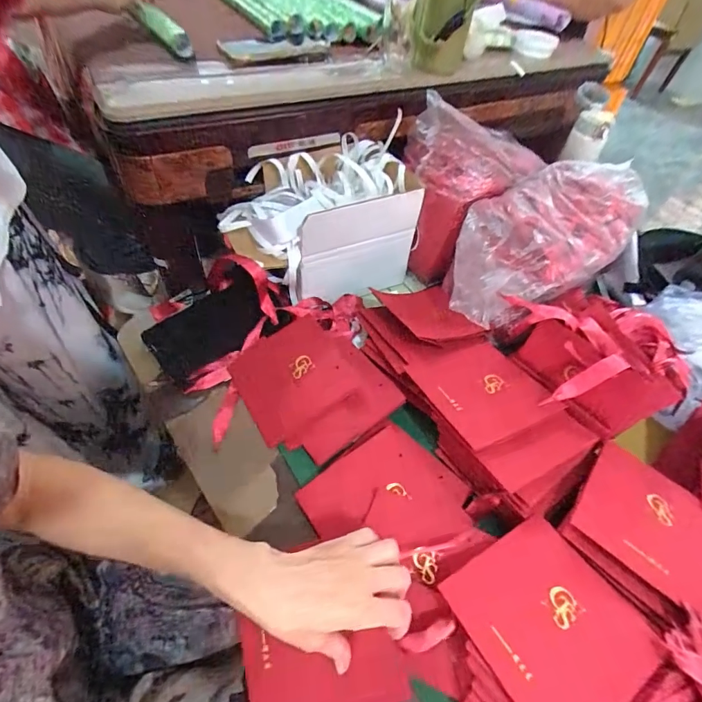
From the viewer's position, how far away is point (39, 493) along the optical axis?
12.89 inches

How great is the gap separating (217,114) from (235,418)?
0.39 metres

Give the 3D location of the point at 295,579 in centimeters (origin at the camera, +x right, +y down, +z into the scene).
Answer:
(-4.4, 18.0, 31.9)

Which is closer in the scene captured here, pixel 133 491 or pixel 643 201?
pixel 133 491

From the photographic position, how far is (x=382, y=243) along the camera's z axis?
22.76 inches

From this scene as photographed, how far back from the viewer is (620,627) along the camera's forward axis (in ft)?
1.16

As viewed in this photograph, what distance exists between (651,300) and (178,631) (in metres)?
0.78

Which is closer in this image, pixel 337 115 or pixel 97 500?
pixel 97 500

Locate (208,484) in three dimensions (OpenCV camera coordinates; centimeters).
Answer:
(-16.7, 15.7, 47.5)

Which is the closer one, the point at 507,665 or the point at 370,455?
the point at 507,665

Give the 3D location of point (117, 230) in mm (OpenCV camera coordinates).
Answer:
(-396, -205, 685)

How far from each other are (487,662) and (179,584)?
32.2 cm

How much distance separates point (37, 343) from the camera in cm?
48.2

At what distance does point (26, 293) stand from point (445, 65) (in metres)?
0.66

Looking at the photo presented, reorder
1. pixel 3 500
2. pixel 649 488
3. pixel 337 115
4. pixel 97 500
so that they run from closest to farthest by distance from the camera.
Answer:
1. pixel 3 500
2. pixel 97 500
3. pixel 649 488
4. pixel 337 115

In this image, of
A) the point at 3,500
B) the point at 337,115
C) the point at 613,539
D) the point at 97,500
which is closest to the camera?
the point at 3,500

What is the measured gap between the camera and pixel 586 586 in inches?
14.70

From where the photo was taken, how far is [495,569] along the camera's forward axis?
14.89 inches

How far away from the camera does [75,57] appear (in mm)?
640

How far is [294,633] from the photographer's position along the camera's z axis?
0.31 meters

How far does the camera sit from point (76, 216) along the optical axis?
0.69m

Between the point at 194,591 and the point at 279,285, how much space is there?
400mm

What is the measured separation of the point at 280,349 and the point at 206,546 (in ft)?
0.89
